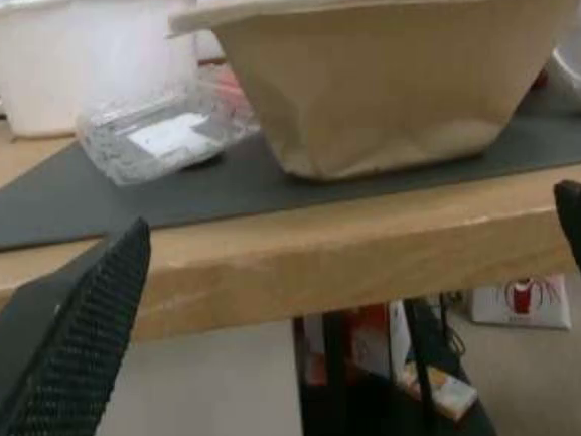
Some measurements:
Q1. Point to a tan paper bowl, then give the depth in m.
A1. (389, 68), 0.181 m

